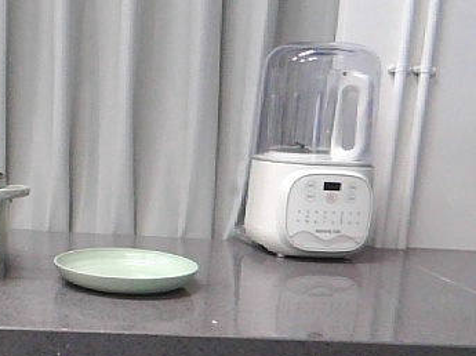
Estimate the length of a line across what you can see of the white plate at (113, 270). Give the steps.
Real span ≈ 17.7 cm
Opposite edges: (60, 270), (196, 270)
Span in the image = 196 - 60 = 136 px
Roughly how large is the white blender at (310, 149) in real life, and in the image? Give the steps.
Real span ≈ 36.6 cm
Opposite edges: (306, 255), (316, 43)
Span in the image = √((316 - 306)² + (255 - 43)²) = 212 px
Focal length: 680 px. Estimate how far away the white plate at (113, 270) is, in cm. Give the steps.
Distance = focal length × real span / span in the image = 680 × 17.7 / 136 = 88.5 cm
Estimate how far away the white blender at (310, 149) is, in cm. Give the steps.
Distance = focal length × real span / span in the image = 680 × 36.6 / 212 = 117.4 cm
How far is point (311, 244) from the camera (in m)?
1.093
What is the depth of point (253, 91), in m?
1.255
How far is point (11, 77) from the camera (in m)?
1.263
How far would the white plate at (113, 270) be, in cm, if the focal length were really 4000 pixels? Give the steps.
Distance = focal length × real span / span in the image = 4000 × 17.7 / 136 = 520.6 cm
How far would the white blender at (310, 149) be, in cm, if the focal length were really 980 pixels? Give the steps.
Distance = focal length × real span / span in the image = 980 × 36.6 / 212 = 169.2 cm
